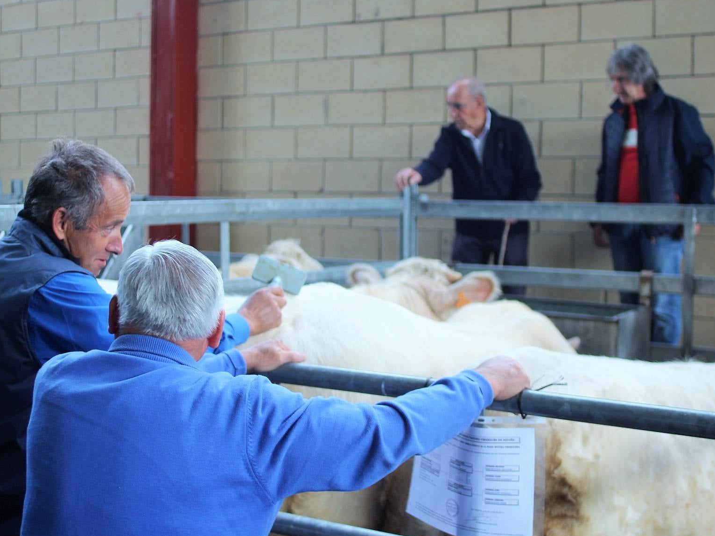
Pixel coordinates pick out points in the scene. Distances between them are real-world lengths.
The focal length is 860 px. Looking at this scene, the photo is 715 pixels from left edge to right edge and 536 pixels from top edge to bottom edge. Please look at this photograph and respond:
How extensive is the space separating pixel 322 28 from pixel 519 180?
2.32 metres

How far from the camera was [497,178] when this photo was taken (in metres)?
5.16

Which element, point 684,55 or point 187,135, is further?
point 187,135

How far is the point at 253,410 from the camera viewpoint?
1.21m

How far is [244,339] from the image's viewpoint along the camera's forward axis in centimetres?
200

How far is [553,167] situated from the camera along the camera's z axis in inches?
230

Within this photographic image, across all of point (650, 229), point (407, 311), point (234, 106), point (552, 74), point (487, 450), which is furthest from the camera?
point (234, 106)

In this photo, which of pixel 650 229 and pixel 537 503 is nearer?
pixel 537 503

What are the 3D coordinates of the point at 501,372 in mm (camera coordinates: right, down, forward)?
(242, 177, 1447)

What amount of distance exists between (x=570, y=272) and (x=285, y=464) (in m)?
3.28

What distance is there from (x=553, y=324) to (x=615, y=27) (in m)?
2.83

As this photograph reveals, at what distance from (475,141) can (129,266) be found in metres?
4.12

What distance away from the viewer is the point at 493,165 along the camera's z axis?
17.0 feet

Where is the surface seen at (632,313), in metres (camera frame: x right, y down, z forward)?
(1.17, 0.19, 3.65)

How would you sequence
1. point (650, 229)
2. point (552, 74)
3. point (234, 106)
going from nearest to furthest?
1. point (650, 229)
2. point (552, 74)
3. point (234, 106)

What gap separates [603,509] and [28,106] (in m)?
7.73

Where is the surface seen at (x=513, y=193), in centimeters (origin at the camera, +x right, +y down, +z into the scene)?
(95, -45, 524)

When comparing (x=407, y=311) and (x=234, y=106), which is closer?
(x=407, y=311)

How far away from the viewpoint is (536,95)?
5839 mm

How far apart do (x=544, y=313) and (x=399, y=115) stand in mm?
2946

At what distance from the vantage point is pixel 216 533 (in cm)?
120

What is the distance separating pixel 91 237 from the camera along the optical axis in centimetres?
175

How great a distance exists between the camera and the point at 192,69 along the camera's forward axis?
727 centimetres
